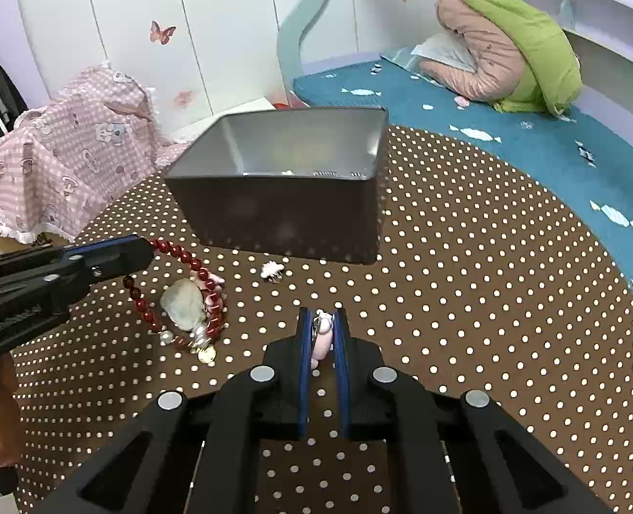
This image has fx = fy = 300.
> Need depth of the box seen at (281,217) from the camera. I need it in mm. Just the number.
178
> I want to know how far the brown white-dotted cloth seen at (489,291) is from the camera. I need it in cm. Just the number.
16.3
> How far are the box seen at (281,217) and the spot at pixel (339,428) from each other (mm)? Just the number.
123
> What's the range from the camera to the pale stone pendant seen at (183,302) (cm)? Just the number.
18.6
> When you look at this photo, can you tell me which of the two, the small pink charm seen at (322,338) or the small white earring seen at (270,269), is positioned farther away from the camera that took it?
small white earring
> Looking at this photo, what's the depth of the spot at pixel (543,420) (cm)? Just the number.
10.6
